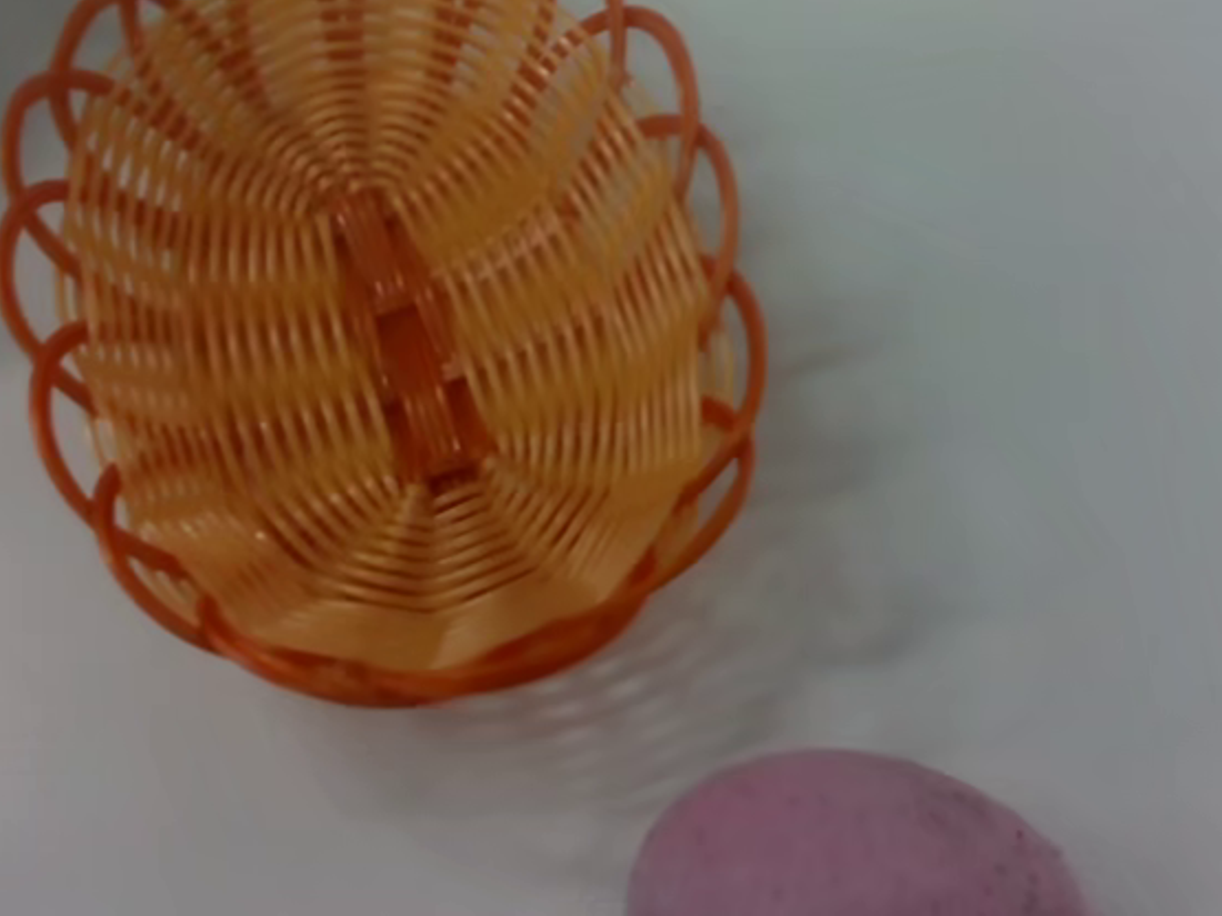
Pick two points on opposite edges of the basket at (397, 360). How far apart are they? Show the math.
Physical size ≈ 12.7 cm
Edges: (34, 368), (736, 207)
Apparent size = √((736 - 34)² + (368 - 207)²) = 720 px
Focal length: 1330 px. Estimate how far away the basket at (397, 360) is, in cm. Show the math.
Distance = focal length · physical size / apparent size = 1330 · 12.7 / 720 = 23.5 cm
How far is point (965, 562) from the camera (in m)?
0.236
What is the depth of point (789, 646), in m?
0.230
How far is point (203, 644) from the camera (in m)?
0.201
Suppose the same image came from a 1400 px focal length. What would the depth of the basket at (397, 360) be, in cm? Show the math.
Distance = focal length · physical size / apparent size = 1400 · 12.7 / 720 = 24.7 cm
